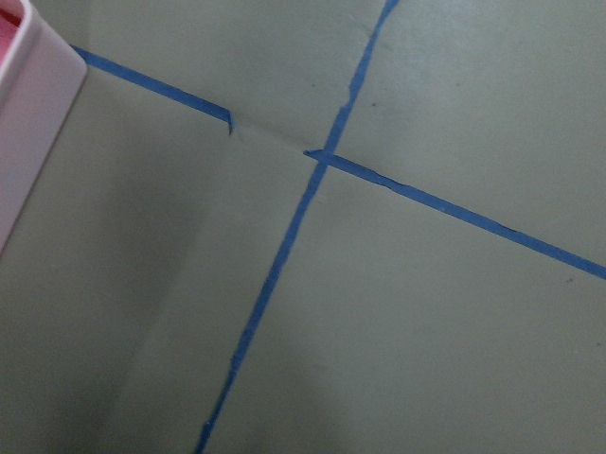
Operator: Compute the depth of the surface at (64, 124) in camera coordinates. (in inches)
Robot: 14.5 in
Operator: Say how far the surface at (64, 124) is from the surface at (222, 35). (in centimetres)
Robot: 15.3 cm
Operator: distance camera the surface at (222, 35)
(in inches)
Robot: 14.6 in
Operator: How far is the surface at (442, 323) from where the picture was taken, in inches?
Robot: 15.4 in
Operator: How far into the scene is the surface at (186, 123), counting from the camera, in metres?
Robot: 0.372 m
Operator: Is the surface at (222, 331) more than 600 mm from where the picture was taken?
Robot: No
